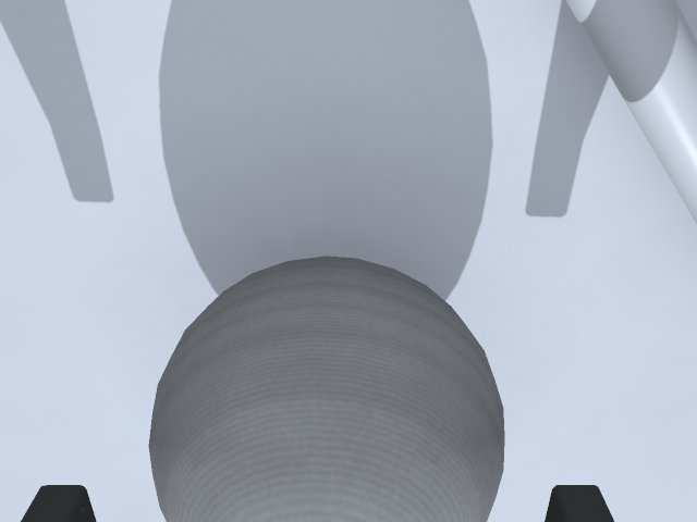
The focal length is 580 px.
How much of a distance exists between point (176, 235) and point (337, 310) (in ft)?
0.19

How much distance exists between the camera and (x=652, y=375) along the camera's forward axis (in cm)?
14.8

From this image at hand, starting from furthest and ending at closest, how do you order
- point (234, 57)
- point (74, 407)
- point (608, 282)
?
point (74, 407) → point (608, 282) → point (234, 57)

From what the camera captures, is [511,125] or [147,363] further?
[147,363]

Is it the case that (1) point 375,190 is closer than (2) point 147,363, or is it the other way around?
(1) point 375,190

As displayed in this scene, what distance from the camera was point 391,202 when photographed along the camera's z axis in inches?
4.99

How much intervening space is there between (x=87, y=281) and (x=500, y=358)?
0.338 ft

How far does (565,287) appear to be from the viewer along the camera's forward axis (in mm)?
136

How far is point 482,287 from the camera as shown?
5.37 inches

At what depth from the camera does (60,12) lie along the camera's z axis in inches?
4.33

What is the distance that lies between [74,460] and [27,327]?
47mm

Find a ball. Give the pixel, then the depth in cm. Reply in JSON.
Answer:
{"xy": [327, 404], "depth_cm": 8.2}

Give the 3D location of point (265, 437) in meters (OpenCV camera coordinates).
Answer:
(-0.012, 0.025, 0.082)

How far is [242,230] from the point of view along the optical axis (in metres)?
0.13

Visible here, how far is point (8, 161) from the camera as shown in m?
0.12

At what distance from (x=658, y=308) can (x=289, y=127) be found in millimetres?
96

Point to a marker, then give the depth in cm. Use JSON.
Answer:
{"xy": [651, 76], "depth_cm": 10.0}

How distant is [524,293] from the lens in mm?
137

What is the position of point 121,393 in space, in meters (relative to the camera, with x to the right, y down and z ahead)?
(-0.061, 0.035, 0.155)
